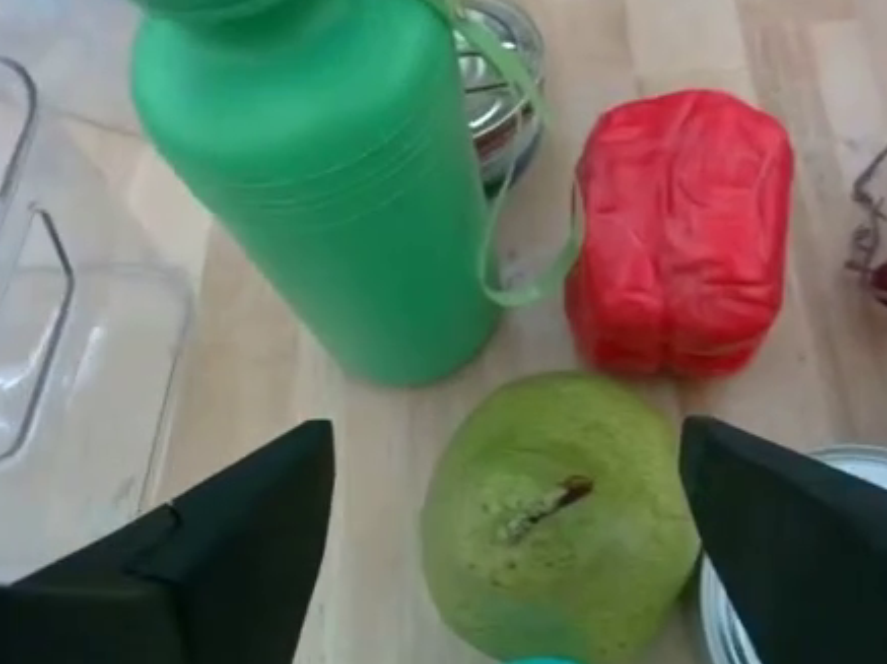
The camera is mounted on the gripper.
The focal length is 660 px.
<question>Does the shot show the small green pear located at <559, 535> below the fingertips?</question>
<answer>yes</answer>
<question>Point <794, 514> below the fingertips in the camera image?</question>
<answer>yes</answer>
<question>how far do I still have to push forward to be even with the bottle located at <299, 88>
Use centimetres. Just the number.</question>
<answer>3.5</answer>
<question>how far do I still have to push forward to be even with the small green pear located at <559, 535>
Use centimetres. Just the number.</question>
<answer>2.6</answer>
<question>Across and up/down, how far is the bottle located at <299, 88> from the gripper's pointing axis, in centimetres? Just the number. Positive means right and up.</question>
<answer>(-3.8, 5.5)</answer>
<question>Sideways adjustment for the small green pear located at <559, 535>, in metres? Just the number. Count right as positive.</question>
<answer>0.015</answer>
